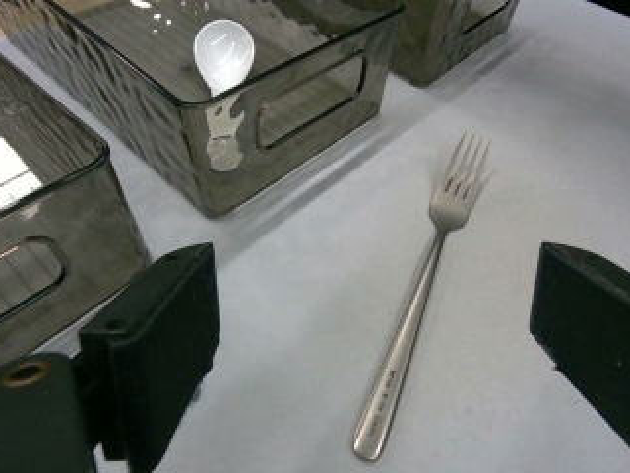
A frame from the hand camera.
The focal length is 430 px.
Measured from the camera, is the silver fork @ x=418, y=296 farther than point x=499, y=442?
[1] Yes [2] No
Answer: 1
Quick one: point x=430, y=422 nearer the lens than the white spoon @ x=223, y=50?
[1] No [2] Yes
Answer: 2
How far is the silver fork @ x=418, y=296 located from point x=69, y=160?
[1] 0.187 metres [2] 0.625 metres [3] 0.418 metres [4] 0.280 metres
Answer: 1
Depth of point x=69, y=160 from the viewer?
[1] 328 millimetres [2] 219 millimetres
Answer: 2
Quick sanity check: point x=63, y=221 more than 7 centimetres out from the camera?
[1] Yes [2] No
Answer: 1
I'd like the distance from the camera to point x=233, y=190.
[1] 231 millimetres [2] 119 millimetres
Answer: 1
